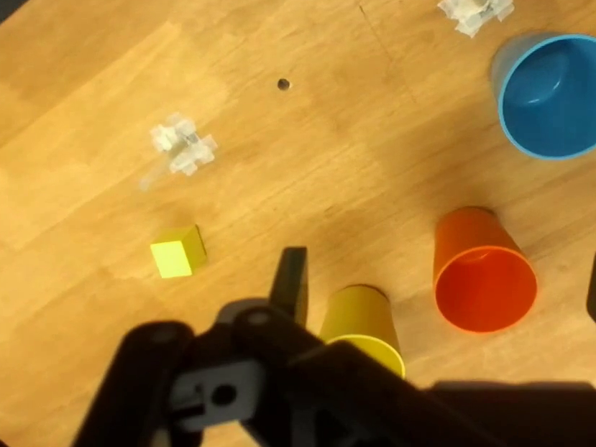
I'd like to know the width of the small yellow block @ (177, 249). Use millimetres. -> 41mm
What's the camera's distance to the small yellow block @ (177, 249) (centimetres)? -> 44.5cm
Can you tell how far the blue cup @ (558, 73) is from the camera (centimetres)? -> 39.0cm
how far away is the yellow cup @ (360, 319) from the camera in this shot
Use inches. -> 16.9in
